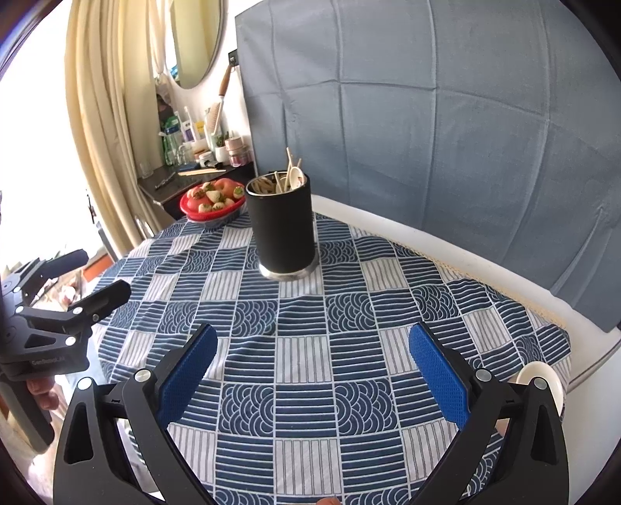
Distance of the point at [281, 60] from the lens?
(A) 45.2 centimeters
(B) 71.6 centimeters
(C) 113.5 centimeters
A
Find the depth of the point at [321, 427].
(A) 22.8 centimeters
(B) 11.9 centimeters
A
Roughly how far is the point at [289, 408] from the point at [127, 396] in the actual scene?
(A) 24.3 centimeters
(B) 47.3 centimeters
A
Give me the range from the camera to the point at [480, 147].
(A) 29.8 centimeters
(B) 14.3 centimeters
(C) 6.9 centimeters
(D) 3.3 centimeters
A
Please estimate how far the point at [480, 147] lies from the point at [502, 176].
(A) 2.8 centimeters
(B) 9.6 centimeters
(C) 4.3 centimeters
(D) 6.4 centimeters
D
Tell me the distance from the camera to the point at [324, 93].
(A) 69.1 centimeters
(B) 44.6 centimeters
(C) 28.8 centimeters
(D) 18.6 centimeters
B
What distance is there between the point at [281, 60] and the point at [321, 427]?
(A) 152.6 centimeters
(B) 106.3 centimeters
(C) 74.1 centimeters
C
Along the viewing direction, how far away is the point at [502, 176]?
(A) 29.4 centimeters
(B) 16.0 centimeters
A
